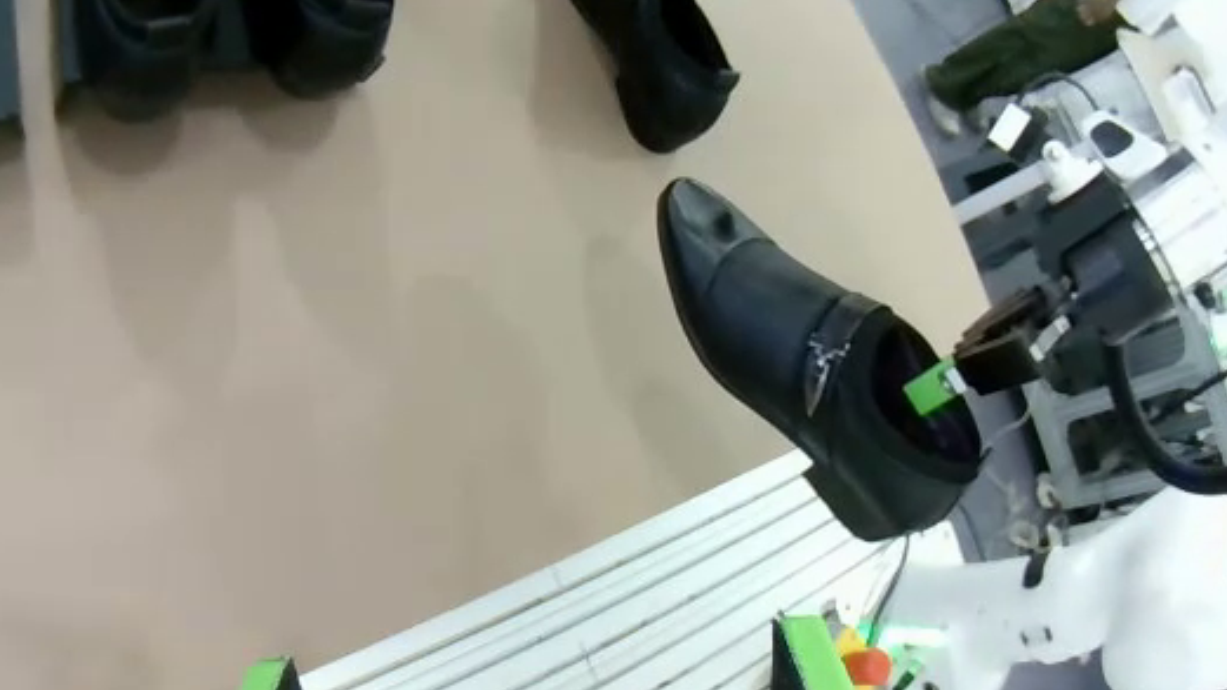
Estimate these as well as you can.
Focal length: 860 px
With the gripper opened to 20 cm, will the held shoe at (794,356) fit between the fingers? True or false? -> true
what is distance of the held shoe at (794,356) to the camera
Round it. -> 48 cm
